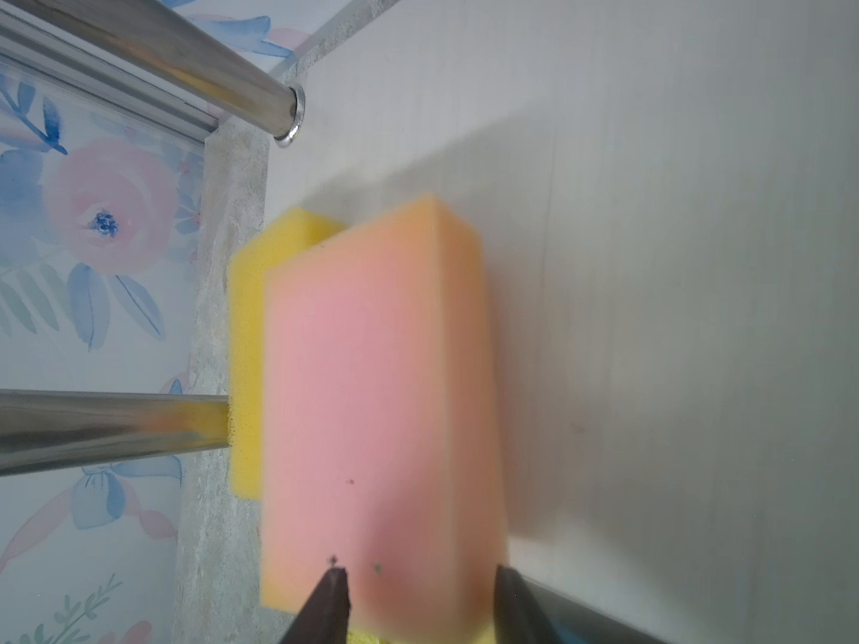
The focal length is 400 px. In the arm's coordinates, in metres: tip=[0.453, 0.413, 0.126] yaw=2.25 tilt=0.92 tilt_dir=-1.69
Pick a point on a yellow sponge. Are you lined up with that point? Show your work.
Yellow sponge: pixel (300, 228)
Going straight down, the gripper lands at: (419, 588)
Gap right in the image ≈ -0.073 m
Gap up in the image ≈ 0.110 m
Image right, in the arm's axes = (cos(yaw), sin(yaw)) = (cos(2.25), sin(2.25)) = (-0.628, 0.778)
Image up, in the arm's axes = (-sin(yaw), cos(yaw)) = (-0.778, -0.628)
Move = gap right × image right + gap up × image up = -0.073 × (-0.628, 0.778) + 0.110 × (-0.778, -0.628) = (-0.040, -0.126) m
Goal = tip + move = (0.453, 0.413) + (-0.040, -0.126) = (0.413, 0.287) m
Length of the move = √((-0.040)² + (-0.126)²) = 0.132 m
Lined up (within 0.02 m)? 0.132 ≥ 0.02, so no
